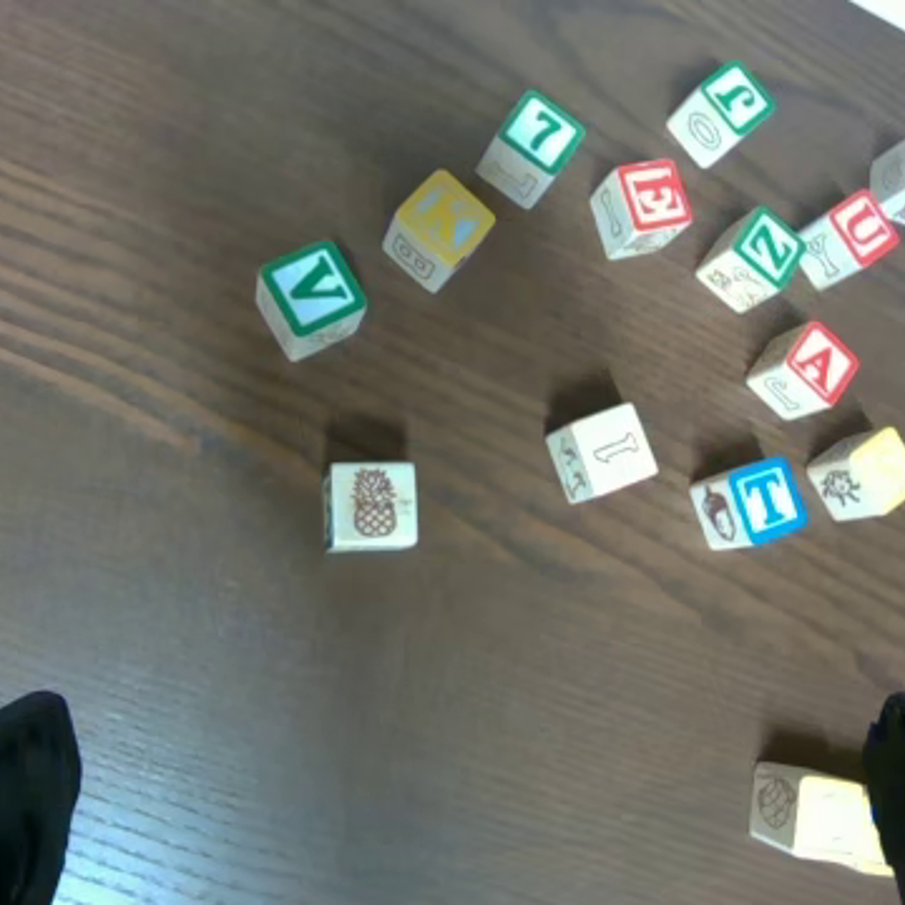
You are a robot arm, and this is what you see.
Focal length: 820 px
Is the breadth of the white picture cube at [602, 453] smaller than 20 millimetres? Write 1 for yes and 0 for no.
0
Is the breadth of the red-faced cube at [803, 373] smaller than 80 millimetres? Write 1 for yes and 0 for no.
1
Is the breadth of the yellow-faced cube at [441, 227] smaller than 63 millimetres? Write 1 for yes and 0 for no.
1
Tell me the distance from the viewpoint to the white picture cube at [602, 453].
~318 millimetres
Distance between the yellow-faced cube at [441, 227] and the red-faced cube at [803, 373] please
~167 millimetres
